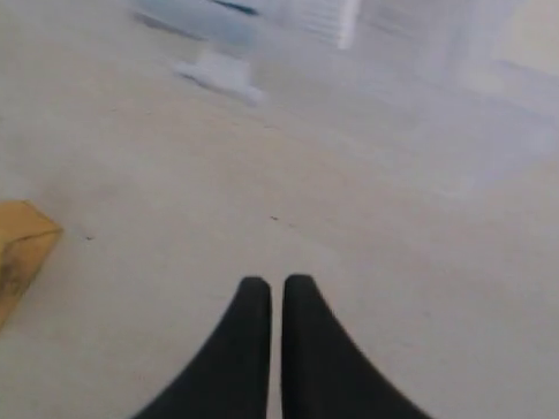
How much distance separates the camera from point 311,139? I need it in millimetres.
Depth: 351 millimetres.
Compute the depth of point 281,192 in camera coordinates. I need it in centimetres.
About 34.3 centimetres.
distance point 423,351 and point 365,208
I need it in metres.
~0.085 metres
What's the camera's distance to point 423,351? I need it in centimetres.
It's 32.0 centimetres away.
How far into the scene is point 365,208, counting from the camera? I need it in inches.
It's about 13.4 inches away.
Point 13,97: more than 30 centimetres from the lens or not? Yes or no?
yes
